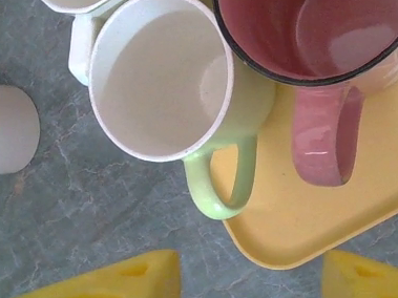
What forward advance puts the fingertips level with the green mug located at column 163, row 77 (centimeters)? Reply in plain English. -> 17.1cm along the approach axis.
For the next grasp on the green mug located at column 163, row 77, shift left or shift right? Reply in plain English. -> Left, as far as I can tell.
